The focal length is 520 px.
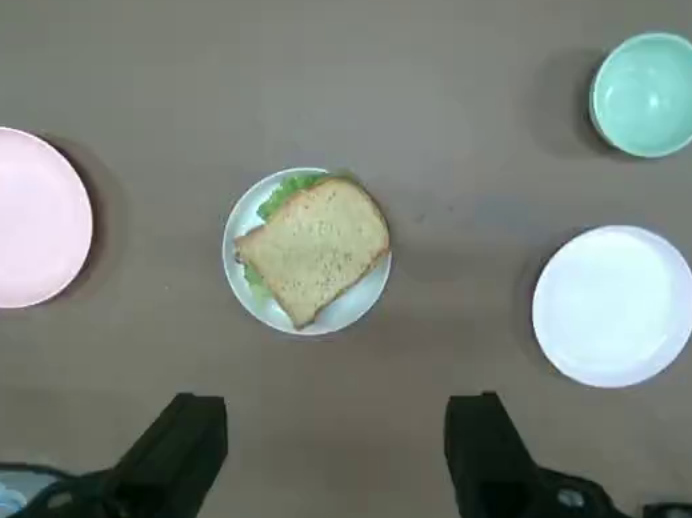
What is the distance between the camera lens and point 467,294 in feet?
1.92

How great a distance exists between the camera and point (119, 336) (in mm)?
618

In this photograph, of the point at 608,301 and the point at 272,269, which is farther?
the point at 608,301

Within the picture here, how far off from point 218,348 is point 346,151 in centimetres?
27.2

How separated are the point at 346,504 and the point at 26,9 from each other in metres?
0.67

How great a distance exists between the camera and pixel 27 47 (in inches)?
22.51

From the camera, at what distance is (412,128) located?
559 mm

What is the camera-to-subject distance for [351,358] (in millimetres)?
605

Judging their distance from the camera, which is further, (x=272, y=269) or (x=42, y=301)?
(x=42, y=301)

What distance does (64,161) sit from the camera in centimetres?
56.5

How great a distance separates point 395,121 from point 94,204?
0.35 meters

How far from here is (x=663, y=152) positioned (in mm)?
512

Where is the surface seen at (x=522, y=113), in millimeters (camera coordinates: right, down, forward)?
(192, -159, 549)

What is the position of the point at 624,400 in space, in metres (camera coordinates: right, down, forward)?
(0.328, 0.167, 0.593)

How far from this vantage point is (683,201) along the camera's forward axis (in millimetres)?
552

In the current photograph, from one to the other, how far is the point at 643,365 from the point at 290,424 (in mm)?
417

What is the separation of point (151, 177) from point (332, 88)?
0.23 m

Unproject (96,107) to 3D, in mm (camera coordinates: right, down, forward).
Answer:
(-276, -169, 577)

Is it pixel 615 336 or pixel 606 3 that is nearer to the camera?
pixel 606 3

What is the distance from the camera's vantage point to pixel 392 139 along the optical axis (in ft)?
1.84

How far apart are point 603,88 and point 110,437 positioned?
69.4 centimetres
